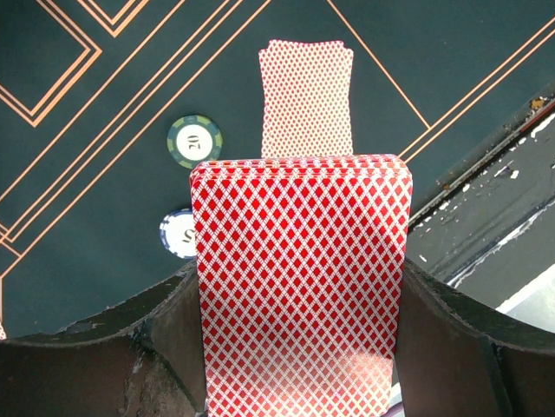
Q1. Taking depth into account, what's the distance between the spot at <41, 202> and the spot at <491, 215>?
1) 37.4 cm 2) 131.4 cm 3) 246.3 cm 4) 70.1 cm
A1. 1

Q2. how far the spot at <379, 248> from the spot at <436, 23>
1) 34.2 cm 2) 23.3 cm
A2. 2

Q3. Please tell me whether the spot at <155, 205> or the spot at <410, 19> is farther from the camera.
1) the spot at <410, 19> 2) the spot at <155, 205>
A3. 2

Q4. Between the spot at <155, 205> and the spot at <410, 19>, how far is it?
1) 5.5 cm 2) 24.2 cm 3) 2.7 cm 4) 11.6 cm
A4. 2

